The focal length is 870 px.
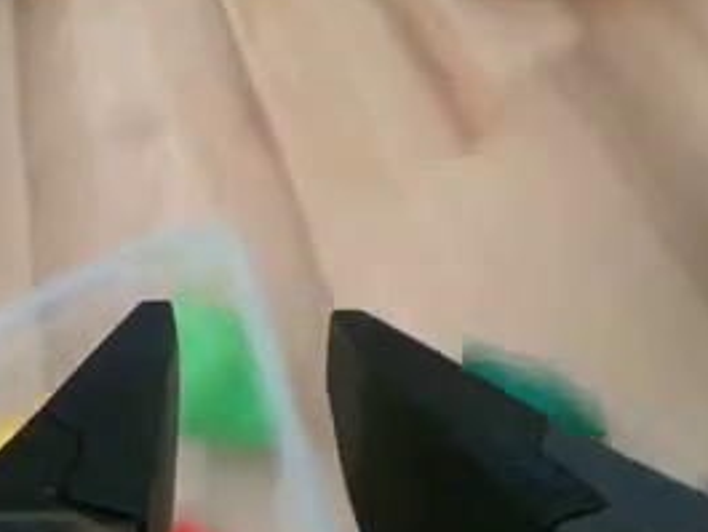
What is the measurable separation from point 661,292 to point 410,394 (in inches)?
9.90

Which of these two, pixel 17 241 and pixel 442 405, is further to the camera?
pixel 17 241

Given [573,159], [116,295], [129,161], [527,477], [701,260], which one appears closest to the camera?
[527,477]

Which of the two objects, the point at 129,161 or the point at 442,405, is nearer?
the point at 442,405

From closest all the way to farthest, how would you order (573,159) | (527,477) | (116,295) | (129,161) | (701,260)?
(527,477)
(701,260)
(573,159)
(116,295)
(129,161)

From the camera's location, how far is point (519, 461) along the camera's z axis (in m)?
0.073

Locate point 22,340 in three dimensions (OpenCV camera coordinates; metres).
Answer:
(-0.161, 0.038, 0.403)

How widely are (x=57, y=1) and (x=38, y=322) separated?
238 mm

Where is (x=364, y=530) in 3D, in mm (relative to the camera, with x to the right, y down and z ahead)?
(0, 28, 96)

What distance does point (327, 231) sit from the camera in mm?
374

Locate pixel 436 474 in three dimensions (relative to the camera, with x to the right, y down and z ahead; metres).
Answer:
(0.007, 0.018, 0.080)

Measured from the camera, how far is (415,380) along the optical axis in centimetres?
8.8

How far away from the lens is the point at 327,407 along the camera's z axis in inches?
13.24

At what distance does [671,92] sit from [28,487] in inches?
13.12

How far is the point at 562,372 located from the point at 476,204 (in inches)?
2.95

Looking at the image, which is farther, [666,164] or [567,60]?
[567,60]

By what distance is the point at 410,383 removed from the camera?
0.284 ft

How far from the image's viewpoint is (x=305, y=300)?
0.362 meters

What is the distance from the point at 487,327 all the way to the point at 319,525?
0.303ft

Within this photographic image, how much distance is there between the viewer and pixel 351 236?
1.210 feet

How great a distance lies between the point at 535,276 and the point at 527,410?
256 mm

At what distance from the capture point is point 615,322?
31.8 cm

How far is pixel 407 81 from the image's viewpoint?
15.63 inches
